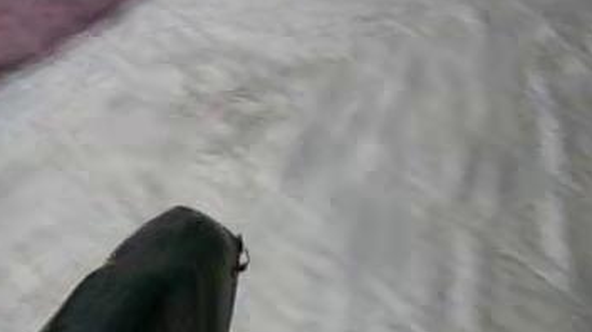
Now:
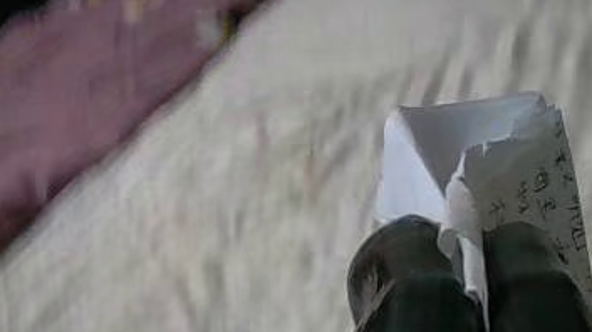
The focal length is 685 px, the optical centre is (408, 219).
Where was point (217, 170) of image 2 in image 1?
[148, 102]
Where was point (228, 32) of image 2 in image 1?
out of view
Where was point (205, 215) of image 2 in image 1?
[140, 139]
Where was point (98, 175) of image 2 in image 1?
[24, 76]
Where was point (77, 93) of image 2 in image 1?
out of view
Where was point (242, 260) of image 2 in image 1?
[176, 183]
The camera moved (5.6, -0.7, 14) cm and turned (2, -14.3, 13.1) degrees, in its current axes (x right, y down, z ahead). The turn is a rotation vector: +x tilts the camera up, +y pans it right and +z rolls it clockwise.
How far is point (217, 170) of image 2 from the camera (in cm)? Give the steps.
Same point in image 1: (148, 102)
Lens distortion: small
With the camera's turn undone = (148, 102) rotated by (-2, 14.3, -13.1) degrees = (314, 172)
Disparity in x = 314 - 217 = 97 px
Pixels from centre = 314 - 408 = -94 px
Depth = (focal length * move right - pixels from centre * move ahead) / disparity = (685 * 5.6 - (-94) * 14) / 97 = (3836 - (-1316)) / 97 = 5152 / 97 = 53.1 cm
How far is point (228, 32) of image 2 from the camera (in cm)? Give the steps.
Same point in image 1: out of view, so can't triangulate
Depth: about 85.7 cm
